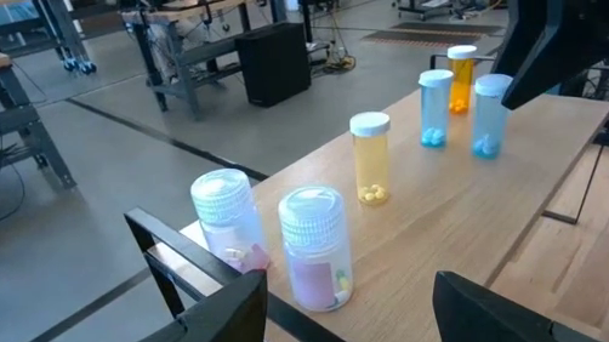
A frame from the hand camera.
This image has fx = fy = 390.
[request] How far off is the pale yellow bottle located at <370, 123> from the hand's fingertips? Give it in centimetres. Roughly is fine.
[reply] 18 centimetres
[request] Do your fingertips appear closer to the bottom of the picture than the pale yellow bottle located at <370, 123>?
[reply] yes
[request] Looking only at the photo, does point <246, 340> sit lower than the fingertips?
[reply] yes
